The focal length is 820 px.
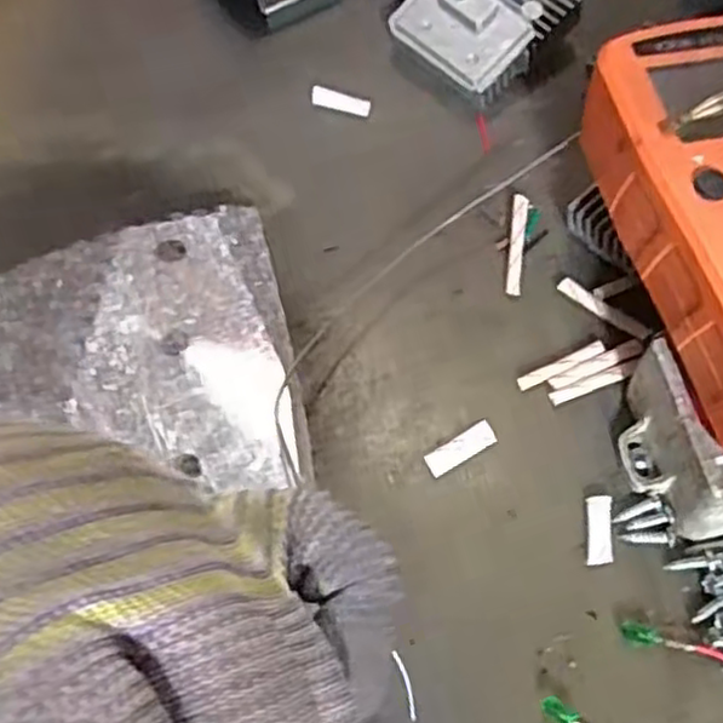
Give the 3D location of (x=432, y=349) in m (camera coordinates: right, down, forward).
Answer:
(0.023, -0.003, 0.254)

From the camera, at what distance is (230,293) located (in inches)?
9.56

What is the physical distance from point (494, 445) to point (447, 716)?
77mm

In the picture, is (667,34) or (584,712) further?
(667,34)

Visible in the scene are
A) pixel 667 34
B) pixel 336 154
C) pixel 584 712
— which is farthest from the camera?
pixel 336 154

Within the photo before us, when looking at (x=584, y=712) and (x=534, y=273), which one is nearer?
(x=584, y=712)

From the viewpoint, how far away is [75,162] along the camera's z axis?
295 millimetres

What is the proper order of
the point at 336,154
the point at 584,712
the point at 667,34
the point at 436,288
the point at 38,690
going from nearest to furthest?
1. the point at 38,690
2. the point at 584,712
3. the point at 667,34
4. the point at 436,288
5. the point at 336,154

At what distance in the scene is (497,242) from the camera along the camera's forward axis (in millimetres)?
275

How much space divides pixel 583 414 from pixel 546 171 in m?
0.09

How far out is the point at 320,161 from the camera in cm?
29.3

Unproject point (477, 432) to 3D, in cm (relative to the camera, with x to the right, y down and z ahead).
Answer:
(3.5, 2.1, 23.8)

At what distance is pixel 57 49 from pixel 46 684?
27.6 cm

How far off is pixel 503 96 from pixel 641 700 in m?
0.21

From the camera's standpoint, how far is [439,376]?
249mm

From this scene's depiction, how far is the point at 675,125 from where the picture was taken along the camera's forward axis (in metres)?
0.21

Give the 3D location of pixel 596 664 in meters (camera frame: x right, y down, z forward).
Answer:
(0.062, 0.080, 0.205)

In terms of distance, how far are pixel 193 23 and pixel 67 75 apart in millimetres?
49

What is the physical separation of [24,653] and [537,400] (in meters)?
0.17

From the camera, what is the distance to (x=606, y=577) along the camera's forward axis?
217 millimetres

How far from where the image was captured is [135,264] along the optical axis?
0.816 ft

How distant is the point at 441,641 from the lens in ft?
0.68
